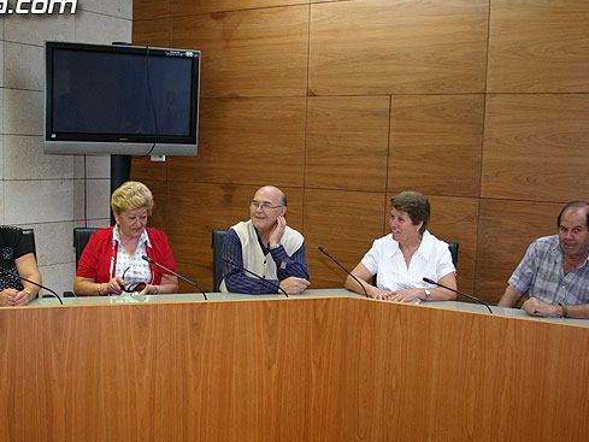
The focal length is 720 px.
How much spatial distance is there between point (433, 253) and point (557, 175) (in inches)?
41.8

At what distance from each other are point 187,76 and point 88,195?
1.22 metres

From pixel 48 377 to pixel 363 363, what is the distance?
113 cm

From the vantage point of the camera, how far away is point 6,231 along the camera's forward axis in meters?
3.17

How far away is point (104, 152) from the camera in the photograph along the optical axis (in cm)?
461

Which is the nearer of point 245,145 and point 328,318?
point 328,318

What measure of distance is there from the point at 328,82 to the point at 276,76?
0.41 meters

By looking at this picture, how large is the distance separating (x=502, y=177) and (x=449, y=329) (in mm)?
1729

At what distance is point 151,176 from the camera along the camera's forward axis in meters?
5.50

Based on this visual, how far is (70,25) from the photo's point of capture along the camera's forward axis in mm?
5007

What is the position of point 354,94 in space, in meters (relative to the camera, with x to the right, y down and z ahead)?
(0.37, -0.79, 4.51)

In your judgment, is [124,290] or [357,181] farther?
[357,181]

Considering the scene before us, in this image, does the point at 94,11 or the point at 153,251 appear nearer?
the point at 153,251

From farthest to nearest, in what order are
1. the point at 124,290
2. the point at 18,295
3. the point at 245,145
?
the point at 245,145
the point at 124,290
the point at 18,295

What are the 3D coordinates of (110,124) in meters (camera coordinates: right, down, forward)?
(-1.18, -0.62, 4.60)

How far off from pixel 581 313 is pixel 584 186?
1.28 m

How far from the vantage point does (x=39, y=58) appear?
191 inches

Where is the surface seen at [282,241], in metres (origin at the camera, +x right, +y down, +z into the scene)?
(-0.06, 0.10, 3.46)

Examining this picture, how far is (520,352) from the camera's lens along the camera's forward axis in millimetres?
2466

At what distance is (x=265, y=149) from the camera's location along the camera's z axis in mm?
4895

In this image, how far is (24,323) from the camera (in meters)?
2.36

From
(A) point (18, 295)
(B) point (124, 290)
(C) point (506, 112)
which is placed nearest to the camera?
(A) point (18, 295)

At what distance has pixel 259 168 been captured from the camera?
493 cm
